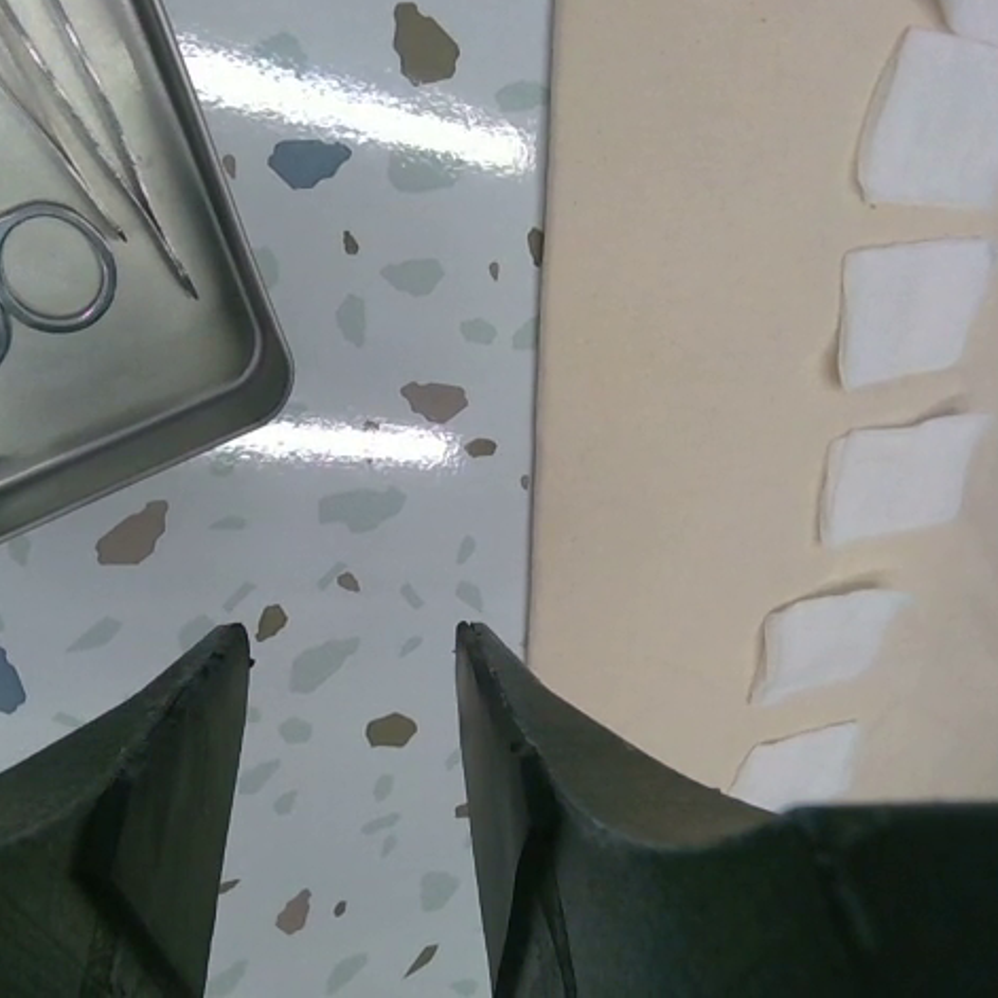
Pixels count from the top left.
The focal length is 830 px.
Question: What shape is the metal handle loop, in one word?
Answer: Round

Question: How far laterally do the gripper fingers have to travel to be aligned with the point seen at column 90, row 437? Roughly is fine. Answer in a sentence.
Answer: It's 7 cm left.

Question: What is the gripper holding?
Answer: Nothing

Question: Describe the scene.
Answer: A metal tray holding thin pointed metal tools and a ringed metal handle sits at the upper left on a white speckled surface. On the right, a column of white fabric-like pads lies on a beige surface. Two dark gripper fingers reach in from the bottom.

